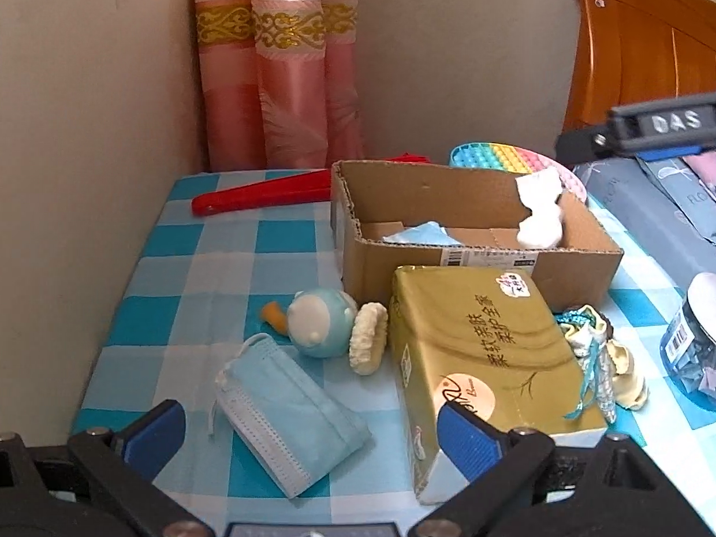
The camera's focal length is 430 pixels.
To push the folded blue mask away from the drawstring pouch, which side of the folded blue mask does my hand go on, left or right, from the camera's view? right
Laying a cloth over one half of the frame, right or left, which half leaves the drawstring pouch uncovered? left
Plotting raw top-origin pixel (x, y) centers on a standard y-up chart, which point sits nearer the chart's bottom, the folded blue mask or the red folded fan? the red folded fan
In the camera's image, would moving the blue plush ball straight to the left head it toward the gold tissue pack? no
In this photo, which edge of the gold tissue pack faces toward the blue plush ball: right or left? left
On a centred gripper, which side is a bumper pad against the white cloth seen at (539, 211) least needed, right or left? left
